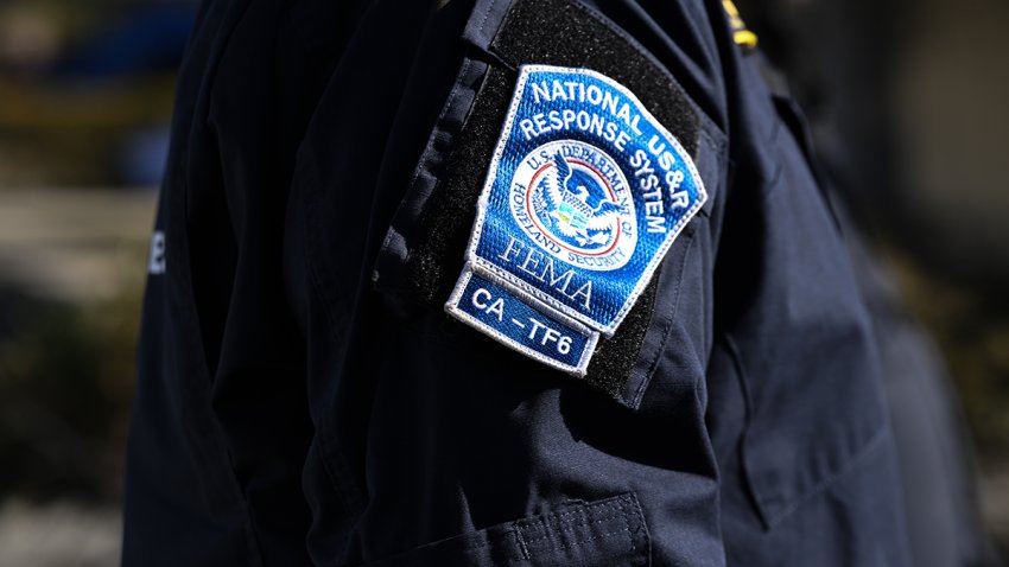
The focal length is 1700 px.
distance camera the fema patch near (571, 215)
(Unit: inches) 21.8
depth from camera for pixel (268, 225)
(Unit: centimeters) 58.7
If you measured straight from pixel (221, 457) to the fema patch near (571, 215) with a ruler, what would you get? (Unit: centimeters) 15.9
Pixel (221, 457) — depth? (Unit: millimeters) 608
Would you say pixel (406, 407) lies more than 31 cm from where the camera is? yes
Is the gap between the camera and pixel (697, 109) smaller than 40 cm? no
